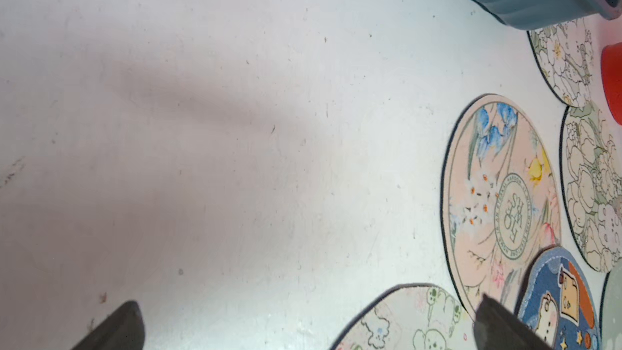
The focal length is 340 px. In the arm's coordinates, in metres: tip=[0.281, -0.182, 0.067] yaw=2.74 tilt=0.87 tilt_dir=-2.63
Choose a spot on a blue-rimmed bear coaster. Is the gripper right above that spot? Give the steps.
Blue-rimmed bear coaster: at (555, 312)
Where the gripper would land: (229, 282)
Error right in the picture ≈ 0.287 m
Error up in the picture ≈ -0.060 m
Picture right, in the arm's axes = (cos(yaw), sin(yaw)) = (cos(2.74), sin(2.74)) = (-0.920, 0.391)
Picture up, in the arm's axes = (-sin(yaw), cos(yaw)) = (-0.391, -0.920)
Move = error right · picture right + error up · picture up = 0.287 · (-0.920, 0.391) + (-0.060) · (-0.391, -0.920) = (-0.241, 0.167) m
Goal = tip + move = (0.281, -0.182) + (-0.241, 0.167) = (0.040, -0.015) m
Distance to move = √((-0.241)² + 0.167²) = 0.293 m
Lined up (within 0.02 m)? 0.293 ≥ 0.02, so no
